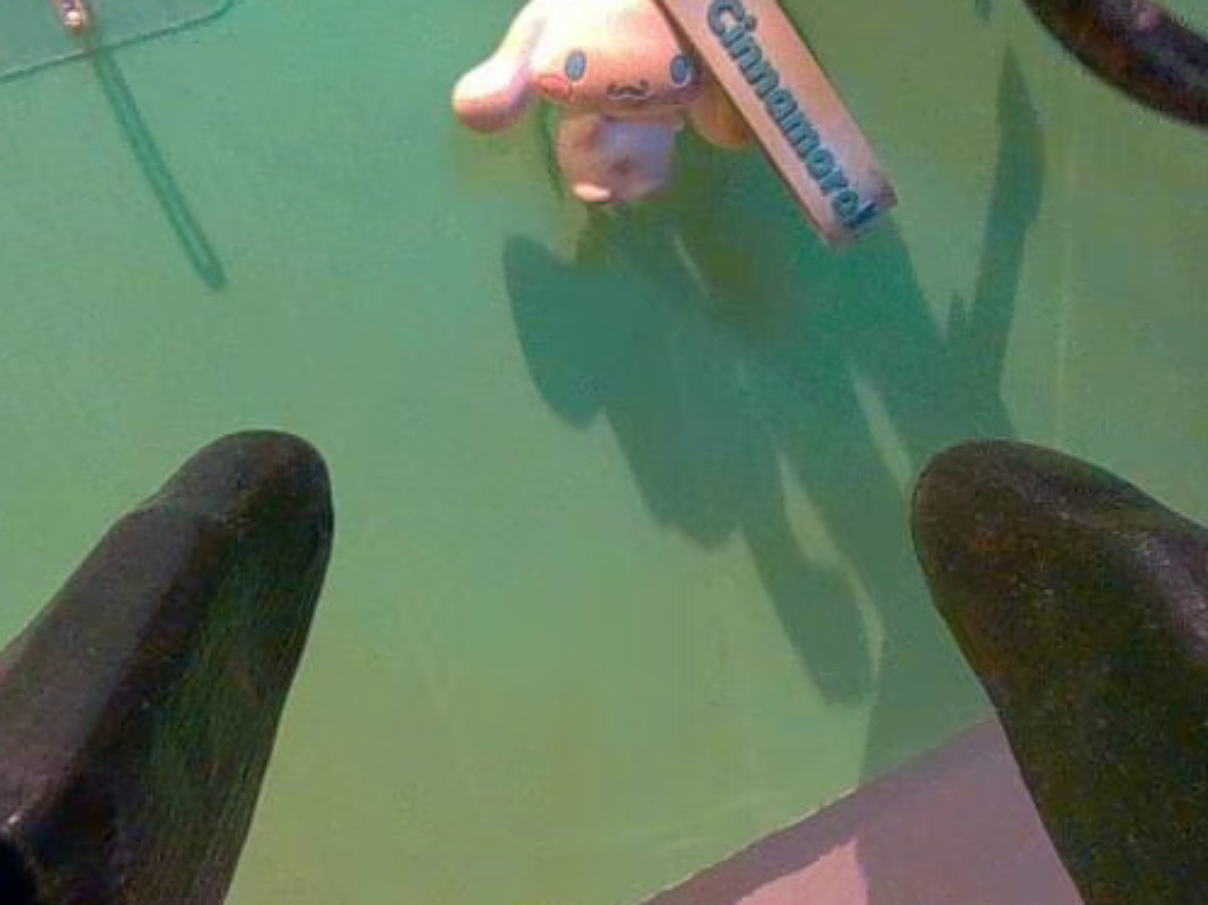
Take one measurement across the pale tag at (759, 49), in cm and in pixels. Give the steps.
True size: about 1.5 cm
Edges: (716, 78), (793, 27)
Size in pixels = sqrt((793 - 716)^2 + (78 - 27)^2) = 92 px
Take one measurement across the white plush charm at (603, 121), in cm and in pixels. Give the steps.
True size: about 4.4 cm
Edges: (521, 10), (652, 188)
Size in pixels = sqrt((652 - 521)^2 + (188 - 10)^2) = 221 px
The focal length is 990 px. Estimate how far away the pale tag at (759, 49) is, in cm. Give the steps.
Distance from the camera = focal length * true size / size in pixels = 990 * 1.5 / 92 = 16.1 cm
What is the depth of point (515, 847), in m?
0.292
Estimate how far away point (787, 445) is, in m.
0.263
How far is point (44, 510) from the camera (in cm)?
19.6
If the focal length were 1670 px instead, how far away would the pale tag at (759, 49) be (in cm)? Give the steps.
Distance from the camera = focal length * true size / size in pixels = 1670 * 1.5 / 92 = 27.2 cm
